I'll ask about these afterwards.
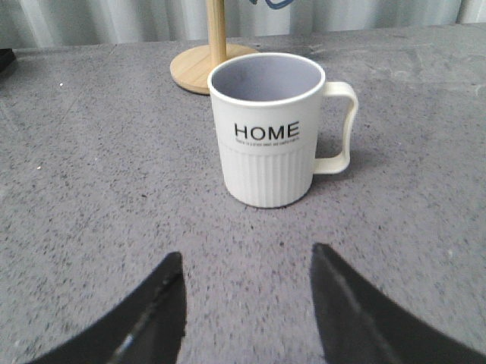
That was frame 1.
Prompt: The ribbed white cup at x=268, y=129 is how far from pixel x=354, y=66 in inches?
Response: About 11.9 in

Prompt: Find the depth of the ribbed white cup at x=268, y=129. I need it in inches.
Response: About 9.9 in

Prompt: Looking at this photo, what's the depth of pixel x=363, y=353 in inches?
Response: About 2.8 in

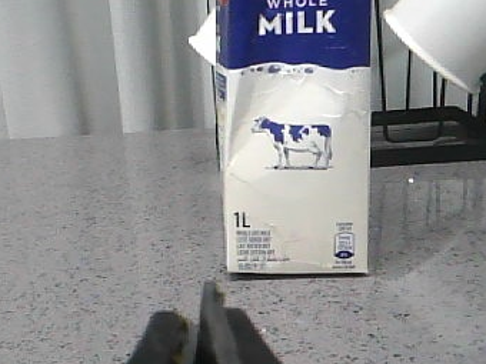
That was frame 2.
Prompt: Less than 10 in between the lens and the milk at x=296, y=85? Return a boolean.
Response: False

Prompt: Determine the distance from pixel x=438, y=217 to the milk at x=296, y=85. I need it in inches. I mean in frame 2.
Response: About 6.4 in

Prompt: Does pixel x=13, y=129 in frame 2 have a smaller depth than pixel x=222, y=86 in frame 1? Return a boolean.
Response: False

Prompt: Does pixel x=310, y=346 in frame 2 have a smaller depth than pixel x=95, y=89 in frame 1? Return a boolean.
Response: True

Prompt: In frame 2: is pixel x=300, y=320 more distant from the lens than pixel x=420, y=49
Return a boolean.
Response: False

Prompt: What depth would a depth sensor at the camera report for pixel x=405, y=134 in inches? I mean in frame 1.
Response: About 14.8 in

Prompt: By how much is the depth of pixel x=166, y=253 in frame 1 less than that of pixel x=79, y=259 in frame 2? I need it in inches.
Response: 5.5 in

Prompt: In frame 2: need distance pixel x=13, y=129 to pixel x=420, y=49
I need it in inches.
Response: About 16.4 in

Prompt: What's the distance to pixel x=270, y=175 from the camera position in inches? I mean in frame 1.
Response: About 11.0 in

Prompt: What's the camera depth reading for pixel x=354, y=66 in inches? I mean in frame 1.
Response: About 19.6 in

